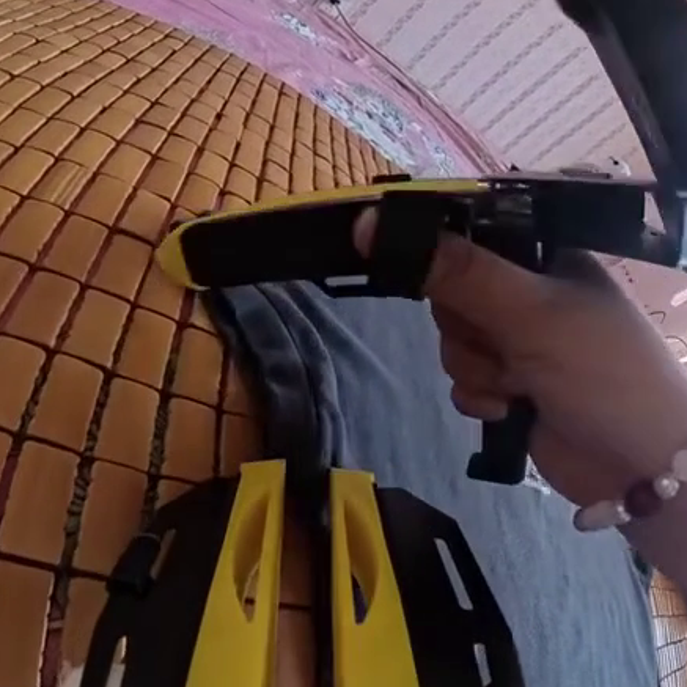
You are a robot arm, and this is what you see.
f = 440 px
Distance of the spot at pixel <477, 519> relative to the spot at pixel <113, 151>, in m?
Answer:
0.286 metres or so.
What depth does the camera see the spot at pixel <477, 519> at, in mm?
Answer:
I'd say 231 millimetres.
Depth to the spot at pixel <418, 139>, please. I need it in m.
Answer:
Depth: 0.741 metres.
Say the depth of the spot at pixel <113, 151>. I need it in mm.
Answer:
Approximately 217 millimetres.
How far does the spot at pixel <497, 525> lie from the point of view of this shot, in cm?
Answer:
24.1 centimetres.
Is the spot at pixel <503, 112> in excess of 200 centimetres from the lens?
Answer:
Nope
